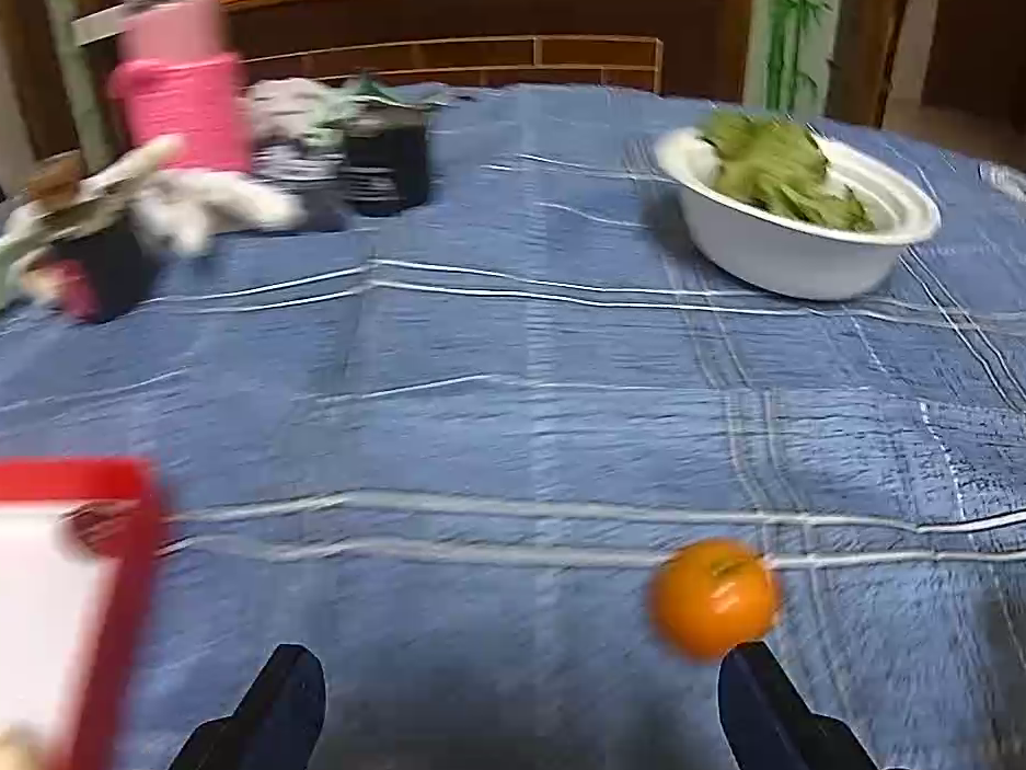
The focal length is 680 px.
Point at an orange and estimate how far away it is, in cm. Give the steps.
Position in the image: (714, 593)
Edge pixels: (655, 626), (769, 569)
Size in the image = sqrt((769 - 655)^2 + (626 - 569)^2) = 127 px
Real size: about 3.4 cm
Depth = focal length * real size / size in the image = 680 * 3.4 / 127 = 18.2 cm
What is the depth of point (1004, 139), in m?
3.188
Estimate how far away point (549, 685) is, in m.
0.173
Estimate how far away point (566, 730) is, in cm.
16.4
